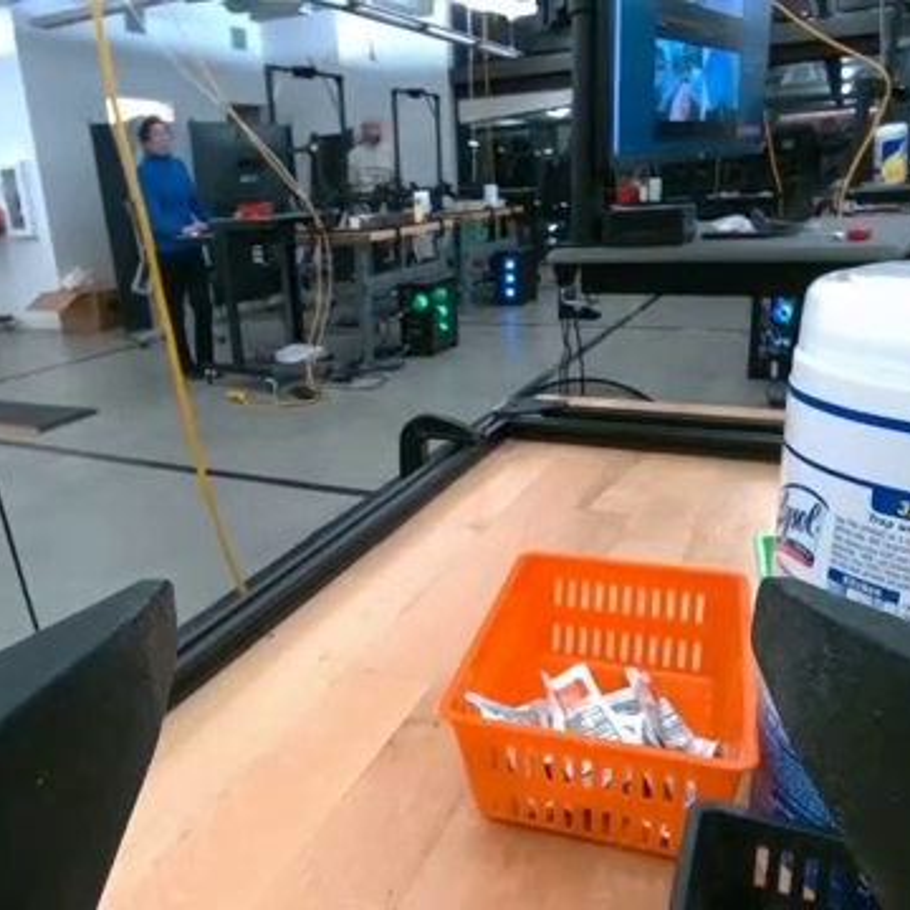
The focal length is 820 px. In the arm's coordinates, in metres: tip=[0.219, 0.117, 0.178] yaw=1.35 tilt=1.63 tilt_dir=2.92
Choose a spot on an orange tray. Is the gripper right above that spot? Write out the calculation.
Orange tray: pixel (612, 615)
Spot straight below the gripper: below the picture
Error right in the picture: about 0.088 m
Error up in the picture: about 0.267 m
Picture right, in the arm's axes = (cos(yaw), sin(yaw)) = (cos(1.35), sin(1.35)) = (0.219, 0.976)
Picture up, in the arm's axes = (-sin(yaw), cos(yaw)) = (-0.976, 0.219)
Move = error right * picture right + error up * picture up = 0.088 * (0.219, 0.976) + 0.267 * (-0.976, 0.219) = (-0.241, 0.144) m
Target = tip + move = (0.219, 0.117) + (-0.241, 0.144) = (-0.022, 0.261) m
Length of the move = sqrt((-0.241)^2 + 0.144^2) = 0.281 m
Lined up (within 0.02 m)? 0.281 >= 0.02, so no
